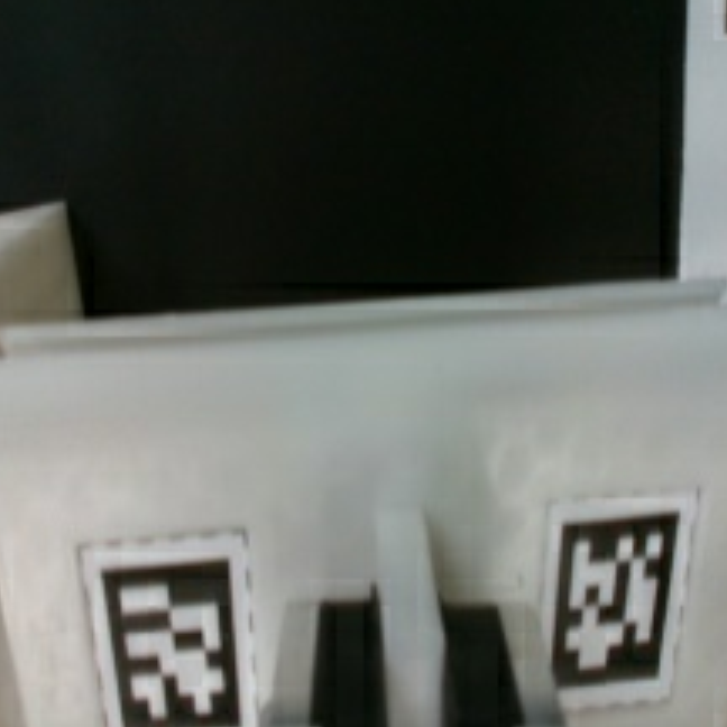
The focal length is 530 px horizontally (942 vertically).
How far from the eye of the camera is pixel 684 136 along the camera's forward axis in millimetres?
147

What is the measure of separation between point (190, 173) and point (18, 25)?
0.145 ft

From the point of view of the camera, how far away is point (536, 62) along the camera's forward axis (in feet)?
0.463

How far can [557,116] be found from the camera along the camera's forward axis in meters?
0.144

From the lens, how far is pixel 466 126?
14.3 centimetres

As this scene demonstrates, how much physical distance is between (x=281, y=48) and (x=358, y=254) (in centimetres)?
3.6

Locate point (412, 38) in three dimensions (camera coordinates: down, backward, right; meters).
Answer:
(-0.048, -0.138, 0.013)

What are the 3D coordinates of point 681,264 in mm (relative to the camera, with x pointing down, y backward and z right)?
(-16, -154, 92)

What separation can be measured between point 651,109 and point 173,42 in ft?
0.417

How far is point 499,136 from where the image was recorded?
144 millimetres

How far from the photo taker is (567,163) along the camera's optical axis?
5.78 inches

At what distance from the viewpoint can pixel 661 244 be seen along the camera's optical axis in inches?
6.01

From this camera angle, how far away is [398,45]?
138mm

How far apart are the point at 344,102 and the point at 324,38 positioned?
0.40 inches

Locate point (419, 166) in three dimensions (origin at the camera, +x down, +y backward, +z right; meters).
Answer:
(-0.030, -0.144, 0.015)

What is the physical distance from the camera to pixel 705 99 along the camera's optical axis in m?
0.146

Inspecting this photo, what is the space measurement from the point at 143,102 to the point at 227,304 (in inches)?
1.40

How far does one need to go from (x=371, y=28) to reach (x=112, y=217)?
2.88 inches
